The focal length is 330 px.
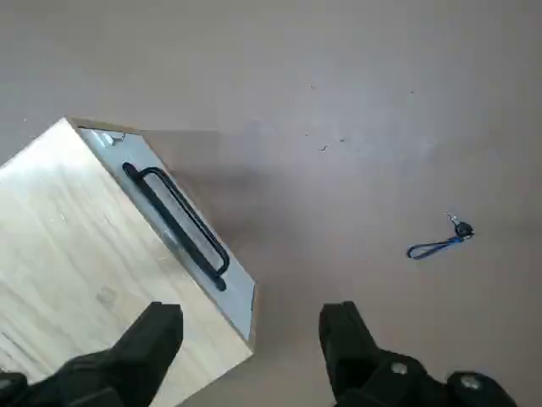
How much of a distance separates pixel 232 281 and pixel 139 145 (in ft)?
0.84

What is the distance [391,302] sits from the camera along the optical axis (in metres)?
0.61

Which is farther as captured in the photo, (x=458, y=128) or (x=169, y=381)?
(x=458, y=128)

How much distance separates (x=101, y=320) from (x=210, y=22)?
47.1 cm

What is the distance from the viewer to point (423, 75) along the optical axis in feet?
1.79

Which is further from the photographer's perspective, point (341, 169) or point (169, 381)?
point (341, 169)

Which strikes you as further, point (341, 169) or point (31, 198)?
point (341, 169)

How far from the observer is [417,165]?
0.57 m

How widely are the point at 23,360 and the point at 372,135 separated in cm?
58.9

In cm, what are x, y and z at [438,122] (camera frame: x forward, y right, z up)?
(55.8, 28.2, 14.5)

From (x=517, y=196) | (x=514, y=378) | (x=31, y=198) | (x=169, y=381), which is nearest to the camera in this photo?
(x=31, y=198)

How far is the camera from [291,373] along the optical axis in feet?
2.07

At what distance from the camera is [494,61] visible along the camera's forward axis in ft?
1.78

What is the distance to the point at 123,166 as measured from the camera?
0.40m

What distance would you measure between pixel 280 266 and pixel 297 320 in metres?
0.11

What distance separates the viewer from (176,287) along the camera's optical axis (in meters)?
0.38

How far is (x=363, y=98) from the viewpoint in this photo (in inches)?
21.74

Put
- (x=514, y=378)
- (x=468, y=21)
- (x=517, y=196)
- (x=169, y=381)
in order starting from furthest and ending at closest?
(x=514, y=378)
(x=517, y=196)
(x=468, y=21)
(x=169, y=381)

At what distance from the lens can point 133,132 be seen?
0.52 m

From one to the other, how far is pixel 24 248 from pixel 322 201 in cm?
42.9

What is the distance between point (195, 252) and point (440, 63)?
0.50 meters

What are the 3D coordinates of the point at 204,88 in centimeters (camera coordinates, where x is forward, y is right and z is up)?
(54.9, -11.6, 19.9)

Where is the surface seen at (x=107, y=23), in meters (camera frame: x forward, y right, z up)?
(0.531, -0.271, 0.301)
